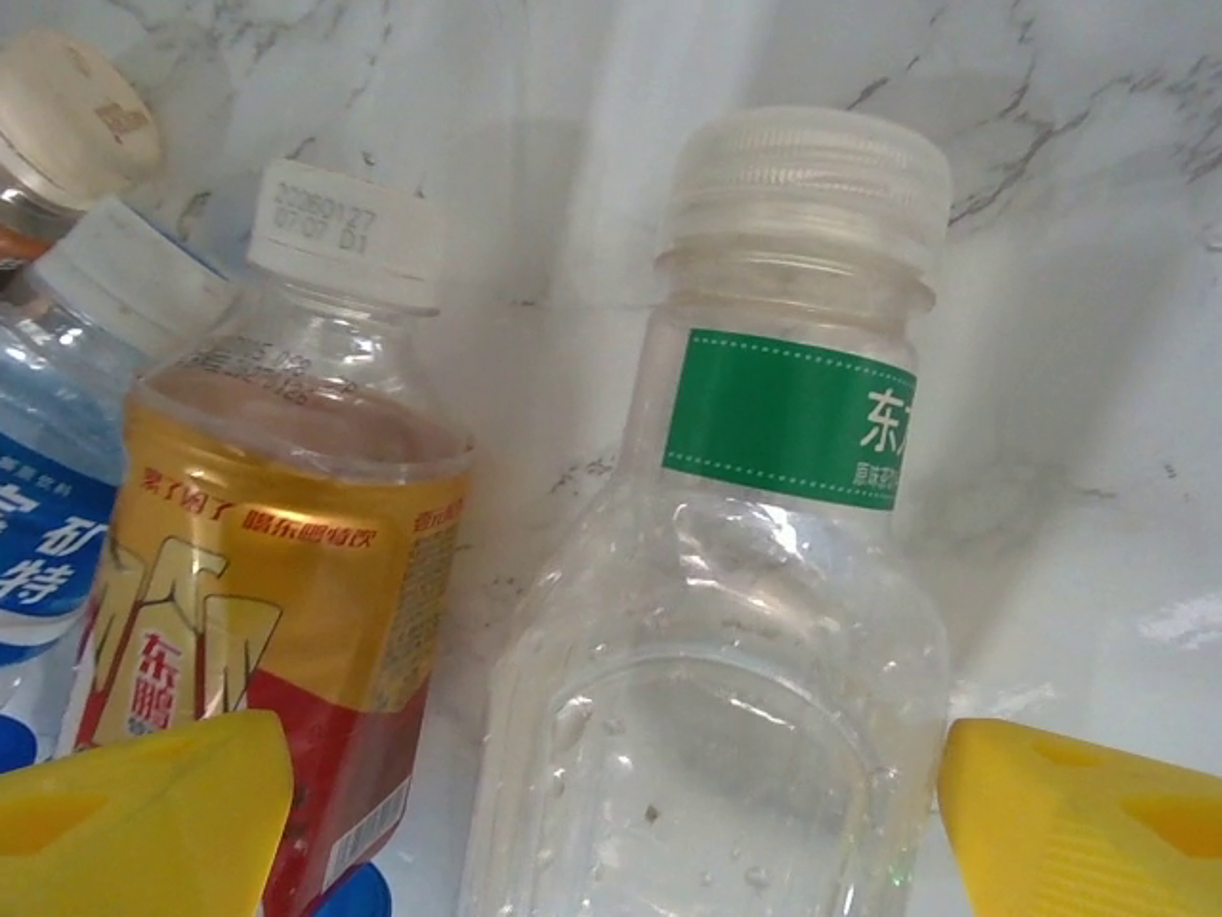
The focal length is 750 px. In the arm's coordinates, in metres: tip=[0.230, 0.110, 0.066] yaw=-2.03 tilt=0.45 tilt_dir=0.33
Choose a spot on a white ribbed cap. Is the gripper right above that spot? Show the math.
White ribbed cap: at (774, 172)
Going straight down, the gripper lands at: (618, 750)
Error right in the image ≈ 0.015 m
Error up in the image ≈ 0.073 m
Image right, in the arm's axes = (cos(yaw), sin(yaw)) = (cos(-2.03), sin(-2.03)) = (-0.443, -0.896)
Image up, in the arm's axes = (-sin(yaw), cos(yaw)) = (0.896, -0.443)
Move = error right × image right + error up × image up = 0.015 × (-0.443, -0.896) + 0.073 × (0.896, -0.443) = (0.059, -0.046) m
Target = tip + move = (0.230, 0.110) + (0.059, -0.046) = (0.289, 0.064) m
Length of the move = √(0.059² + (-0.046)²) = 0.075 m
Lined up (within 0.02 m)? 0.075 ≥ 0.02, so no
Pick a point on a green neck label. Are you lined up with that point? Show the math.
Green neck label: at (791, 419)
Going straight down, the gripper lands at: (618, 750)
Error right in the image ≈ 0.019 m
Error up in the image ≈ 0.042 m
Image right, in the arm's axes = (cos(yaw), sin(yaw)) = (cos(-2.03), sin(-2.03)) = (-0.443, -0.896)
Image up, in the arm's axes = (-sin(yaw), cos(yaw)) = (0.896, -0.443)
Move = error right × image right + error up × image up = 0.019 × (-0.443, -0.896) + 0.042 × (0.896, -0.443) = (0.029, -0.036) m
Target = tip + move = (0.230, 0.110) + (0.029, -0.036) = (0.259, 0.074) m
Length of the move = √(0.029² + (-0.036)²) = 0.046 m
Lined up (within 0.02 m)? 0.046 ≥ 0.02, so no
